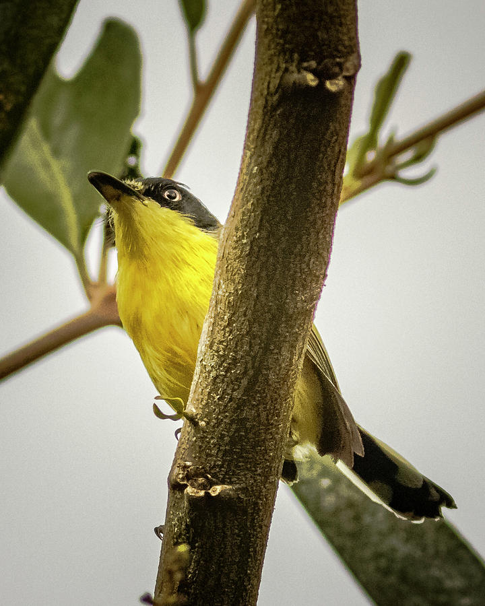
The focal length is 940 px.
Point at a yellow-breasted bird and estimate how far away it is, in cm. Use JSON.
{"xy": [177, 320], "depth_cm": 17.2}
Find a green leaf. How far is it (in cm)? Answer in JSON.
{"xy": [378, 112], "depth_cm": 19.4}
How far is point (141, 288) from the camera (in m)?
0.176
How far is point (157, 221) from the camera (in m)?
0.178
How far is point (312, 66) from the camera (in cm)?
12.4
